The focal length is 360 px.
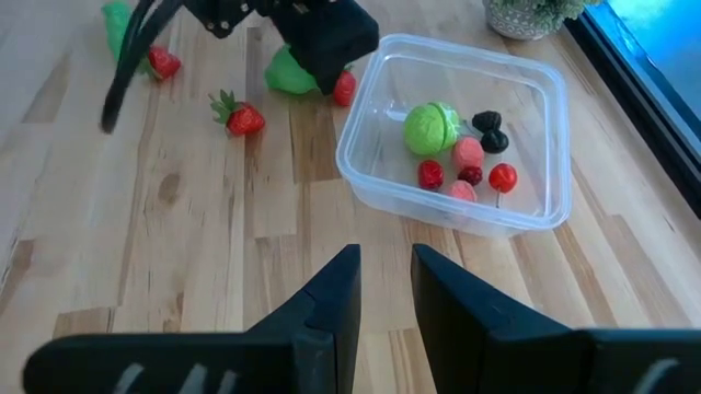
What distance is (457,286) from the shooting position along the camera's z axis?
0.08 m

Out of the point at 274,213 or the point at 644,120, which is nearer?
the point at 274,213

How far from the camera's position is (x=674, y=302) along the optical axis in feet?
0.93

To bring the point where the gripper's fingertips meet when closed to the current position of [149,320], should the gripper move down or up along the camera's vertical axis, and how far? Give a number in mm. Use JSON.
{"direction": "down", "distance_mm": 69}

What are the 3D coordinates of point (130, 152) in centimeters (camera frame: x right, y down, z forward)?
(-20.8, -4.3, 32.7)

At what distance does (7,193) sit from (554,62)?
567 millimetres

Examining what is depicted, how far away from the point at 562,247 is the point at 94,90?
473mm

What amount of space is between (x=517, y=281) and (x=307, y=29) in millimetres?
254

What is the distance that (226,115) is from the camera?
0.33m

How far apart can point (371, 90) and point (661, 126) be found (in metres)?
0.30

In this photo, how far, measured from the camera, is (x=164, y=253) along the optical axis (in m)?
0.28

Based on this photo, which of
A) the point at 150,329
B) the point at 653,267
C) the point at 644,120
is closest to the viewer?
the point at 150,329

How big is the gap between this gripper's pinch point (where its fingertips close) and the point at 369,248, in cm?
18.5

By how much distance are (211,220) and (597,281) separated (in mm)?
322

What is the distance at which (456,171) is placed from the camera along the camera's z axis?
1.098 ft

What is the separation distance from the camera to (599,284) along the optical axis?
28.8cm

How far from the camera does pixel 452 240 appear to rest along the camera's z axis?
0.986ft

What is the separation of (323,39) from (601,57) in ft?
1.14

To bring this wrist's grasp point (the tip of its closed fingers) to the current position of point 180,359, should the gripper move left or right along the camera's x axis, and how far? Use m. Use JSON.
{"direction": "left", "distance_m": 0.028}

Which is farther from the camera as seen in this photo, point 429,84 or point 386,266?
point 429,84

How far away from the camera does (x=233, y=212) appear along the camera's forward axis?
30.3cm

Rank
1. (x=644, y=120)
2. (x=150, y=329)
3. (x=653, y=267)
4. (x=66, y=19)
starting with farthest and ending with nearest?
1. (x=66, y=19)
2. (x=644, y=120)
3. (x=653, y=267)
4. (x=150, y=329)

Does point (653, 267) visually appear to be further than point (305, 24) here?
Yes

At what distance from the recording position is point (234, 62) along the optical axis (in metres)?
0.39

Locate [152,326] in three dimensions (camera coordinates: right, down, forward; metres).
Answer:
(-0.147, 0.092, 0.255)

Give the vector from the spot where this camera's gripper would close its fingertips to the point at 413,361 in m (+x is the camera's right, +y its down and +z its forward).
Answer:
(0.030, 0.097, 0.143)

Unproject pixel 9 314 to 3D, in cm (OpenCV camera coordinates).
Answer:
(-24.9, 8.3, 25.4)
